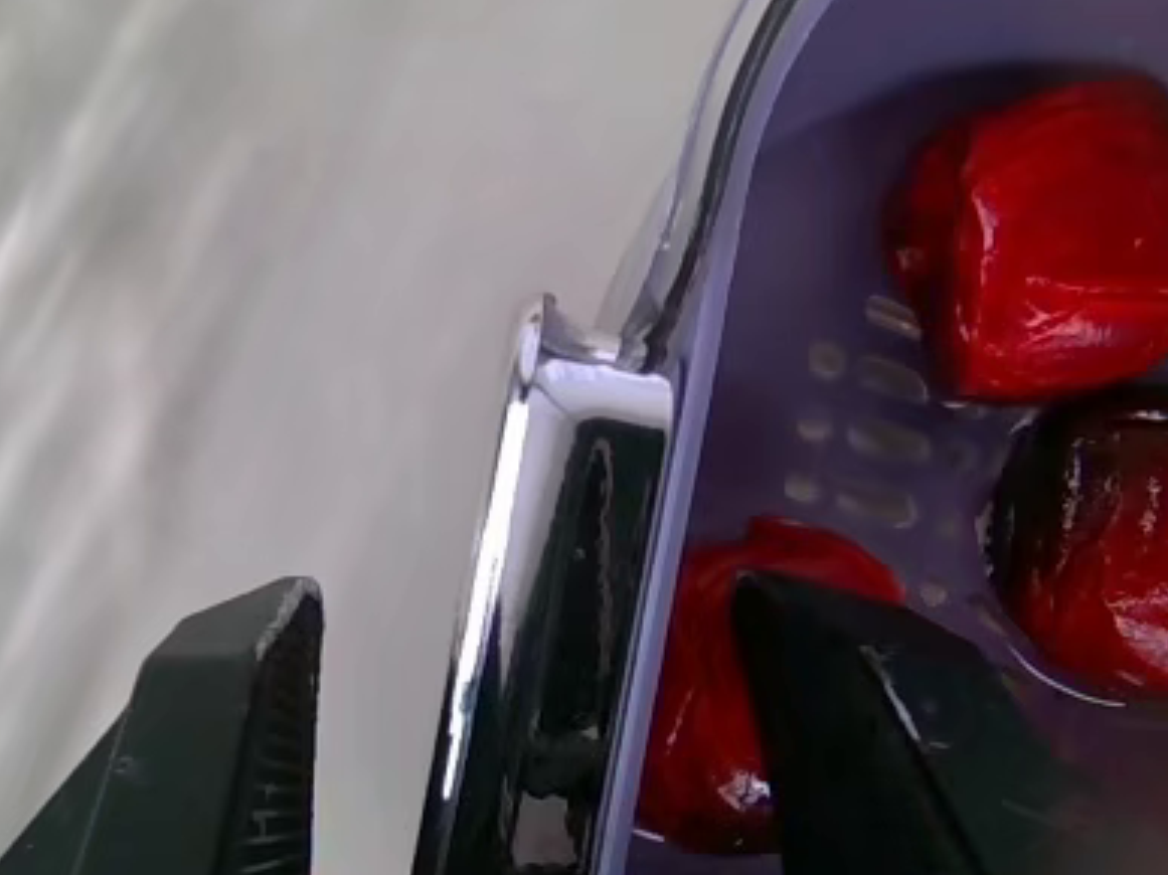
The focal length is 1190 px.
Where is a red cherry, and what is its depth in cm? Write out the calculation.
Position in the image: (1063, 245)
Opposite edges: (1014, 105), (1110, 382)
Apparent size = √((1110 − 1014)² + (382 − 105)²) = 293 px
Physical size ≈ 2.6 cm
Depth = focal length × physical size ÷ apparent size = 1190 × 2.6 ÷ 293 = 10.6 cm
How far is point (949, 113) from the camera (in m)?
0.110
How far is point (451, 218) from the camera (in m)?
0.149
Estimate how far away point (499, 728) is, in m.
0.077
